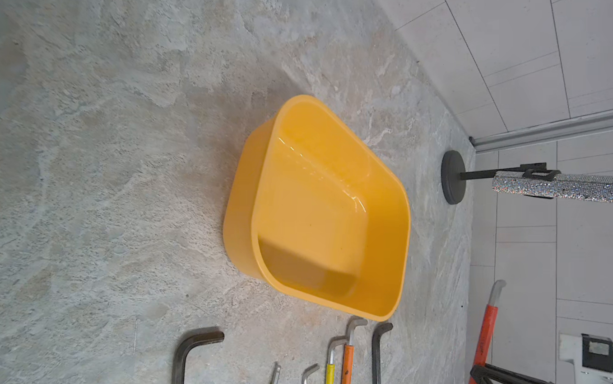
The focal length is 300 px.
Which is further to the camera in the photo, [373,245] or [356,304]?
[373,245]

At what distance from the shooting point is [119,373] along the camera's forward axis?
0.636 ft

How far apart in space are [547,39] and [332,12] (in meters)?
0.400

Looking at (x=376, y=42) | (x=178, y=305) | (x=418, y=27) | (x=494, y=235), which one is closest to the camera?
(x=178, y=305)

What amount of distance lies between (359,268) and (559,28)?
50.0cm

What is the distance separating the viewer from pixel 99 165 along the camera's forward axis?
0.204m

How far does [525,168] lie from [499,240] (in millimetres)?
248

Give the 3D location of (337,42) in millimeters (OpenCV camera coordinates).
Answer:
(39, -178, 419)

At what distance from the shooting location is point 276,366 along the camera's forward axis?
292mm

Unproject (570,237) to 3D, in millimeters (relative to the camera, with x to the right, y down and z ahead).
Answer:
(588, 98, 681)

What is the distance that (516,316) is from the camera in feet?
2.274

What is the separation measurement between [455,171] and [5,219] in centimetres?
72.1

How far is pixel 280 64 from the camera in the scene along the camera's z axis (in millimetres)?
338

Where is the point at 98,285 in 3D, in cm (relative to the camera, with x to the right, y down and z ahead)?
(-14.0, 5.9, 19.3)

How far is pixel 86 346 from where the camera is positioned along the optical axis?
183mm

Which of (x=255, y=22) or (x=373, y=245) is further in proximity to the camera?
(x=373, y=245)

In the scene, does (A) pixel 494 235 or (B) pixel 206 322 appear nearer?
(B) pixel 206 322

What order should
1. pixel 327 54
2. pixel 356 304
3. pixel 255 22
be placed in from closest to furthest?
1. pixel 255 22
2. pixel 356 304
3. pixel 327 54

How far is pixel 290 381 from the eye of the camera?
30.4 cm

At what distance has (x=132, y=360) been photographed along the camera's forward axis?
7.92 inches

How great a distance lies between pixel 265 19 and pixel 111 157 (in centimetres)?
20.6

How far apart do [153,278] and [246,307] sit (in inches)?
3.58

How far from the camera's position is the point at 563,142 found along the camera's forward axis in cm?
74.6
